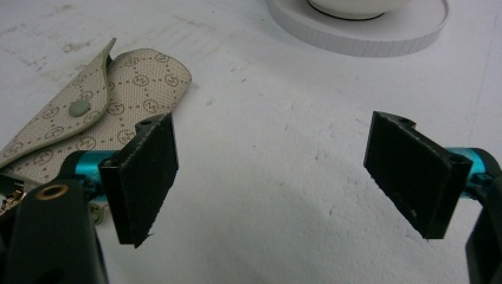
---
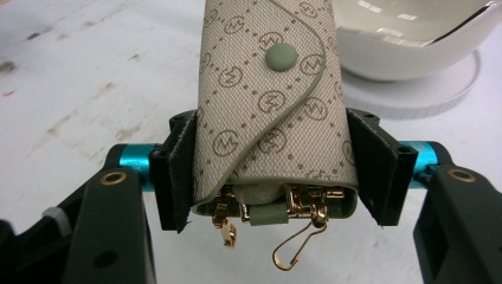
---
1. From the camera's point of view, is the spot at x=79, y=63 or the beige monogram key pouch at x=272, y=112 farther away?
The spot at x=79, y=63.
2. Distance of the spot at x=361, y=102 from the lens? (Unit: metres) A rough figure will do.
0.22 meters.
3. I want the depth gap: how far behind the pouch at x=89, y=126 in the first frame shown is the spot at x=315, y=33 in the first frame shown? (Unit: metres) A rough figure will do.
0.09 meters.
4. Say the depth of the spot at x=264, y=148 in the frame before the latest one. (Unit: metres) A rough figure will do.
0.15 meters.
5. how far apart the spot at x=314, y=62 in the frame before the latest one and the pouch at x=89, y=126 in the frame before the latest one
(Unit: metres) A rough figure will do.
0.16 meters.
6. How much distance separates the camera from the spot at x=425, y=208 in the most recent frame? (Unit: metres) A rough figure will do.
0.08 meters.
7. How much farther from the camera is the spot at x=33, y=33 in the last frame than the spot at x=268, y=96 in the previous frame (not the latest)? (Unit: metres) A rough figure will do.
0.17 meters.
